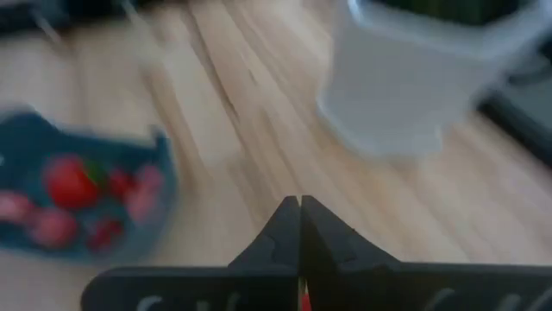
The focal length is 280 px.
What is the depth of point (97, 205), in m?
0.236
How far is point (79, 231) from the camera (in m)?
0.223
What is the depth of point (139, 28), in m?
0.387
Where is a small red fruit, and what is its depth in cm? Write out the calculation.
Location: (53, 229)
Edge pixels: (28, 228), (77, 228)
Span in the image = 77 - 28 = 49 px
Real span ~ 3.6 cm
Depth = focal length * real span / span in the image = 280 * 3.6 / 49 = 20.6 cm
